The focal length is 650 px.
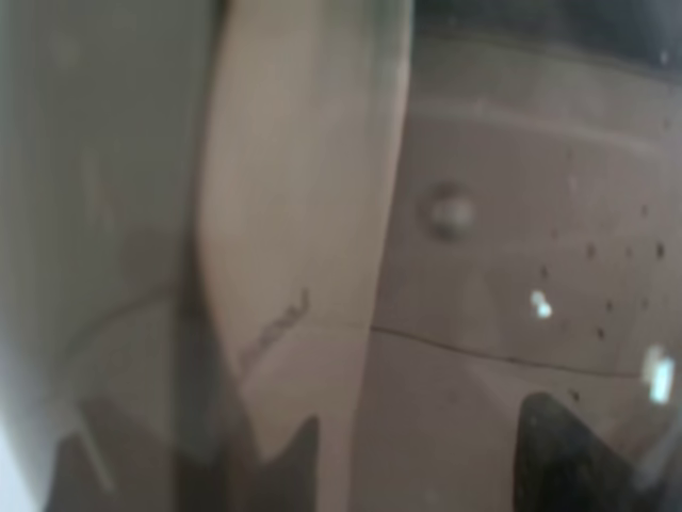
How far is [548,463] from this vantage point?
0.329 ft

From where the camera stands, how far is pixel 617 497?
0.084 m

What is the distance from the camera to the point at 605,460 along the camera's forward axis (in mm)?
92

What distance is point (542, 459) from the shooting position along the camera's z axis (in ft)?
0.337
